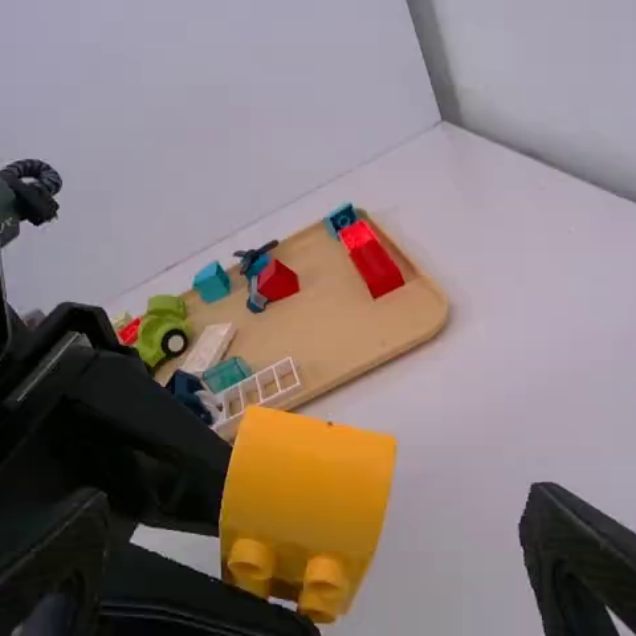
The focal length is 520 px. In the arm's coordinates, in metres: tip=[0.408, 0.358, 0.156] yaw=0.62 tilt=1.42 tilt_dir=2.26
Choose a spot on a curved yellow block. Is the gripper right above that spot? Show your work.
Curved yellow block: pixel (310, 484)
Spot straight below the gripper: (332, 532)
Offset right in the image ≈ -0.001 m
Offset up in the image ≈ 0.007 m
Image right, in the arm's axes = (cos(yaw), sin(yaw)) = (cos(0.62), sin(0.62)) = (0.814, 0.581)
Image up, in the arm's axes = (-sin(yaw), cos(yaw)) = (-0.581, 0.814)
Move = offset right × image right + offset up × image up = -0.001 × (0.814, 0.581) + 0.007 × (-0.581, 0.814) = (-0.005, 0.005) m
Goal = tip + move = (0.408, 0.358) + (-0.005, 0.005) = (0.403, 0.363) m
Distance to move = √((-0.005)² + 0.005²) = 0.007 m
Lined up (within 0.02 m)? 0.007 < 0.02, so yes
